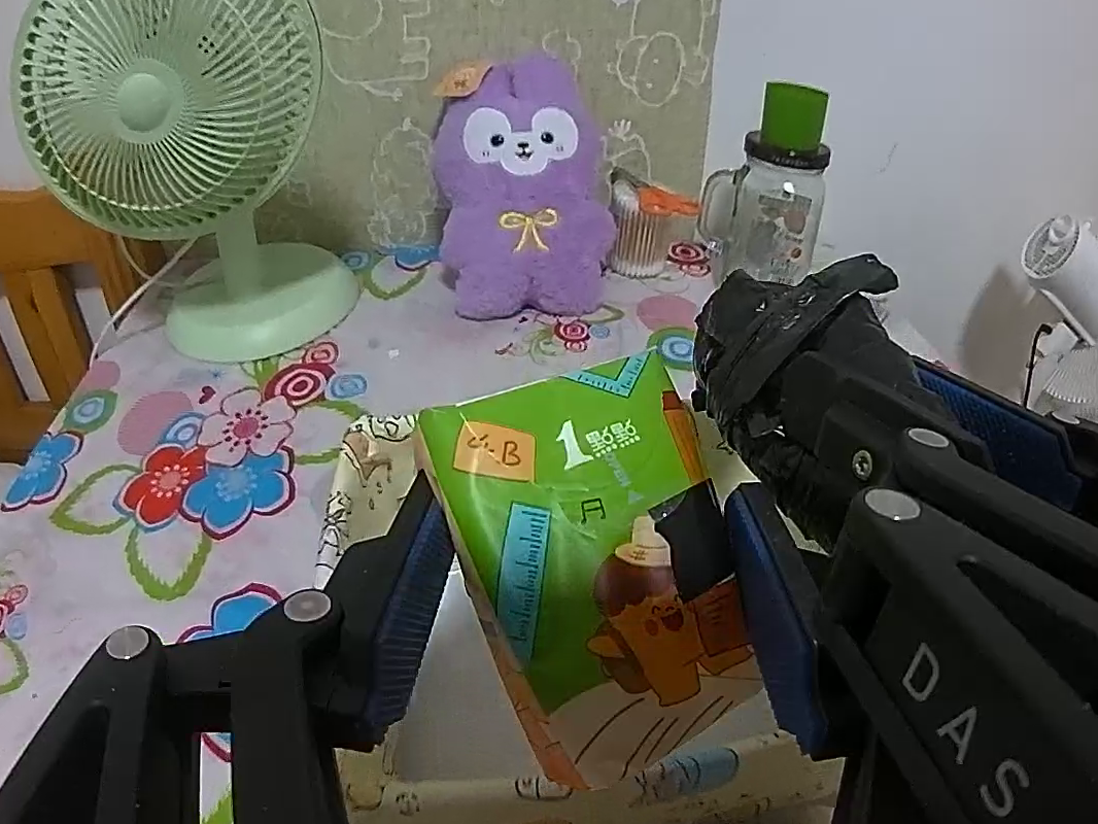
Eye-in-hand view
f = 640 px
Q: the purple plush at (520,150) how wide
(in millimetres) No need to be exact.
A: About 125 millimetres
Q: Roughly how far is the green desk fan at (166,53) from the green packet at (572,485) in the actual scene? (in millimetres) No need to be exact.
A: About 338 millimetres
Q: Is the green packet at (572,485) farther from the camera than the green lid at (795,113), or is it the other way around?
A: The green lid
Q: Work out whether the purple plush at (520,150) or the green desk fan at (166,53) is the more distant one.
A: The purple plush
